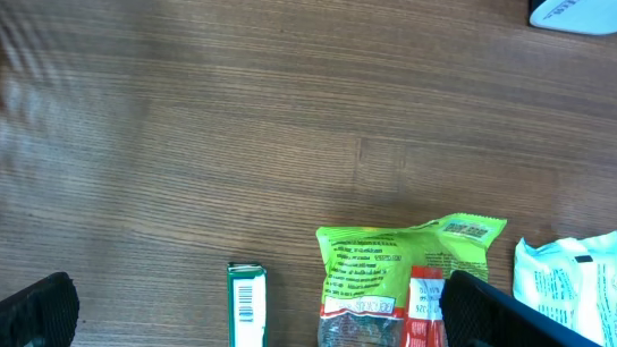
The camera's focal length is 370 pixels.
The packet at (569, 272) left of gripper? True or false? False.
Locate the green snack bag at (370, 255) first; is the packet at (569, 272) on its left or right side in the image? Right.
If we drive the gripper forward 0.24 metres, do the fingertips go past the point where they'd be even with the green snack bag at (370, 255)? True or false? True.
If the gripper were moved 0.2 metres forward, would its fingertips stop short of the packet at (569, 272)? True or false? False.
